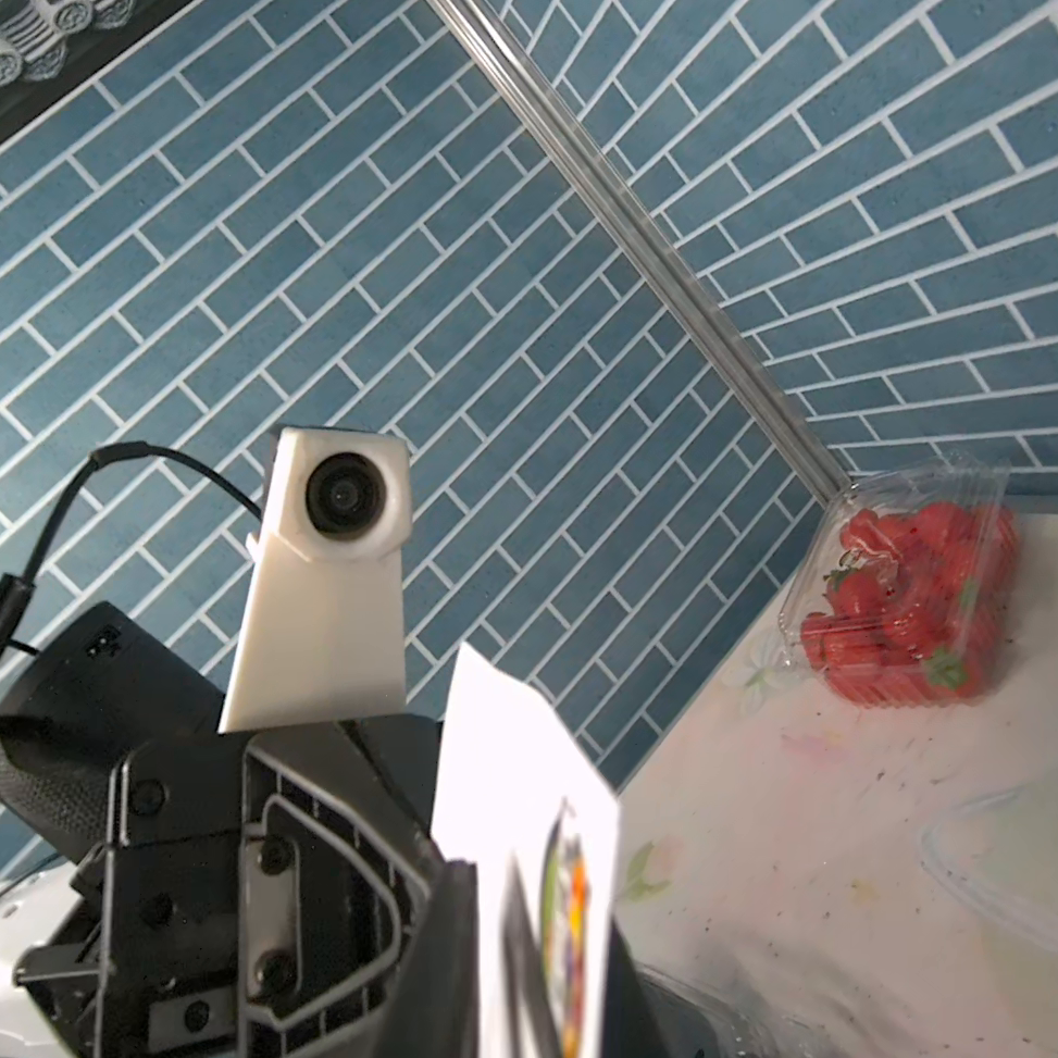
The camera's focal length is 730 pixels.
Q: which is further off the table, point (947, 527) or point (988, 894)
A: point (947, 527)
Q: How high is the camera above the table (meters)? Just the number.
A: 0.437
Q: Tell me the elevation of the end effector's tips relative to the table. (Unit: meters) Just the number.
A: 0.383
